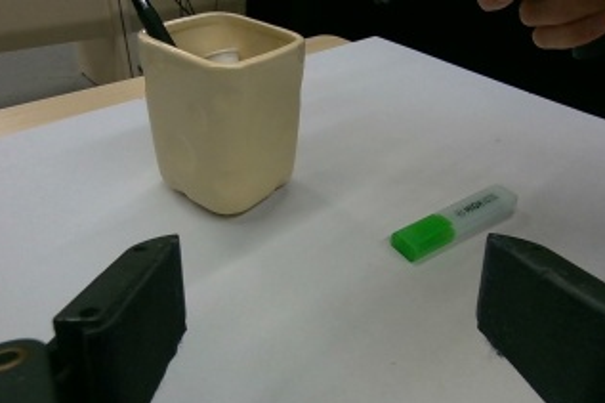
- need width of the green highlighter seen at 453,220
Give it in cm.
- Something like 2.6 centimeters.
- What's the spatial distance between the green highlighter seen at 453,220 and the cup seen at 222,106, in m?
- Approximately 0.180 meters.
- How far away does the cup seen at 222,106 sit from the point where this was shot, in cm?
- Somewhere near 24.5 centimeters.
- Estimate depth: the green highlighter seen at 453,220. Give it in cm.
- Close to 30.1 centimeters.
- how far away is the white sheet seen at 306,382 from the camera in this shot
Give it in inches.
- 8.4 inches or so.
